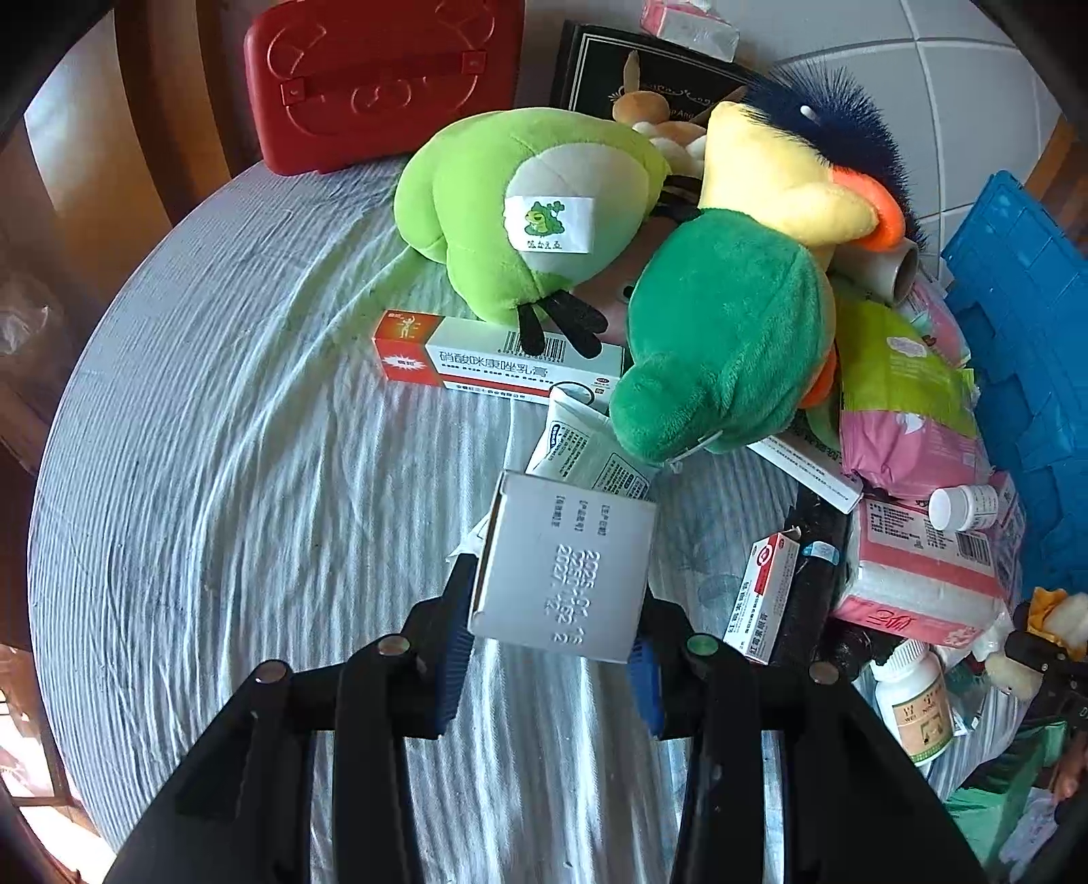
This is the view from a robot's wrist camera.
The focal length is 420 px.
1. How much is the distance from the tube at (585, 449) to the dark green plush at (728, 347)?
97 millimetres
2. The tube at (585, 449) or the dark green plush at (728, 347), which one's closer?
The dark green plush
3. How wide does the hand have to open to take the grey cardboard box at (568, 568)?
36 millimetres
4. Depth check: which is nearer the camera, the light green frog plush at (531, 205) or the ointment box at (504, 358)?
The light green frog plush
